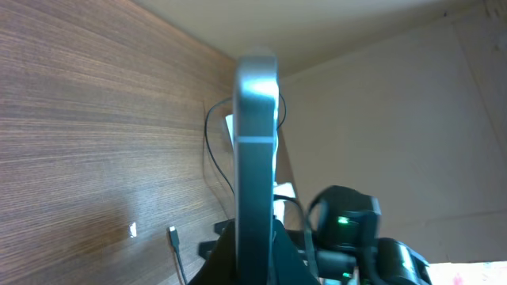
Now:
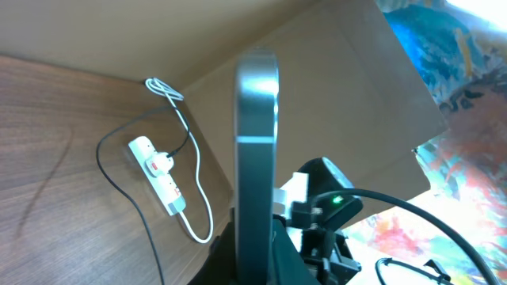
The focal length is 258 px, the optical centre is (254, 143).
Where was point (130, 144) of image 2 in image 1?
[226, 117]
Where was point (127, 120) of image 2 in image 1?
[228, 96]
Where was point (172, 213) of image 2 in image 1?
hidden
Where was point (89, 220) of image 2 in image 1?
[188, 172]
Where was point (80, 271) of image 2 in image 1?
[175, 212]
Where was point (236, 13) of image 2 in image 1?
[355, 15]
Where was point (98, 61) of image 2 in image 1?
[220, 37]
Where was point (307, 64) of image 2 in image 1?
[411, 82]
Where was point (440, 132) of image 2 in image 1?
out of view
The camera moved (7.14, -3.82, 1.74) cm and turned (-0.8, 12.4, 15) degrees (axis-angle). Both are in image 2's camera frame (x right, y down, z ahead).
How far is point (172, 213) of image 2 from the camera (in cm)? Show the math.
Match in image 1: hidden, so can't triangulate
Depth by eye ≈ 61.1 cm
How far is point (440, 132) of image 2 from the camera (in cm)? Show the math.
Match in image 1: out of view, so can't triangulate
Depth by eye ≈ 85.5 cm
